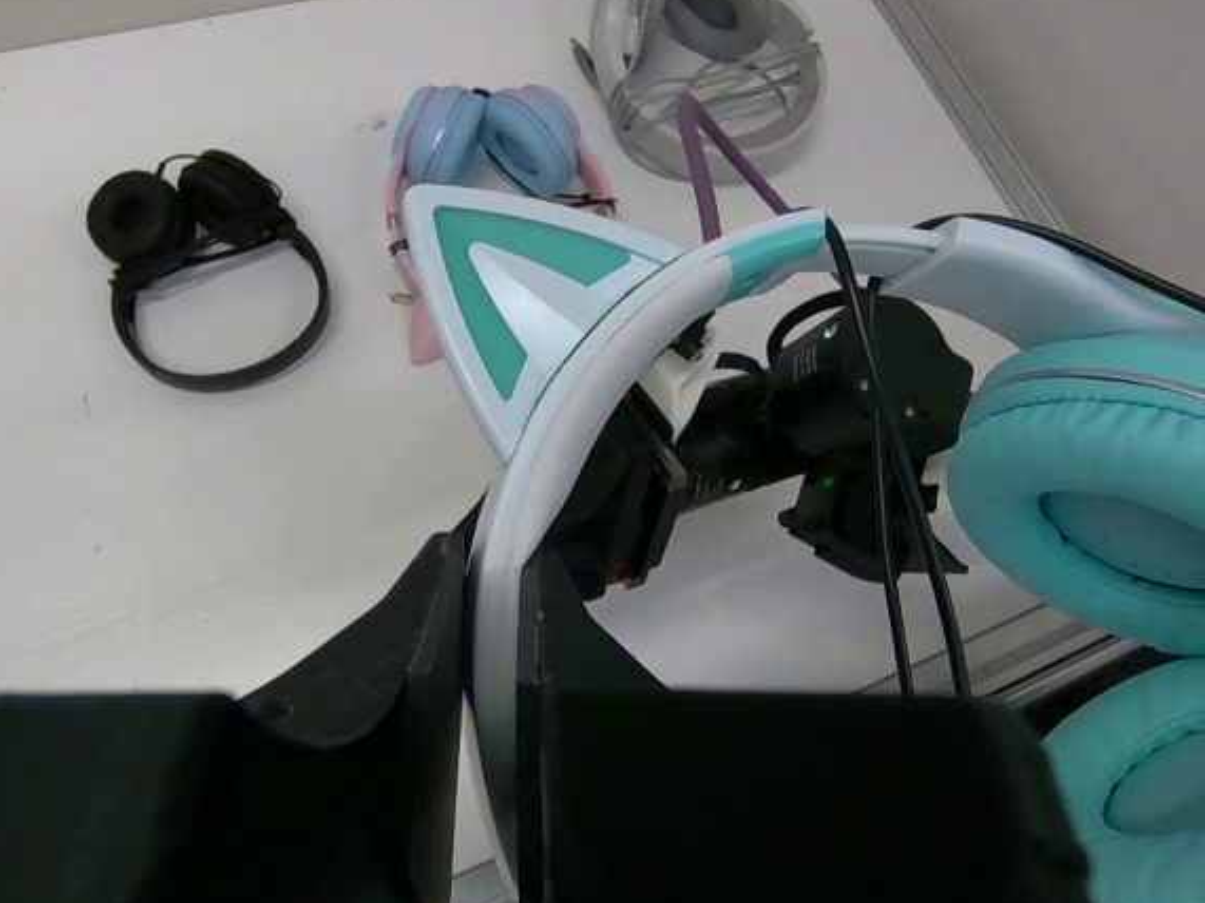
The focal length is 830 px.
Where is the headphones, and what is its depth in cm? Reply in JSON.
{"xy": [142, 220], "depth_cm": 57.1}
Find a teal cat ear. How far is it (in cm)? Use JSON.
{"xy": [522, 273], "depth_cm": 15.7}
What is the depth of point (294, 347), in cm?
57.8
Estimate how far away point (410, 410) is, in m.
0.599
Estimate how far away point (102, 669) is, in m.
0.510
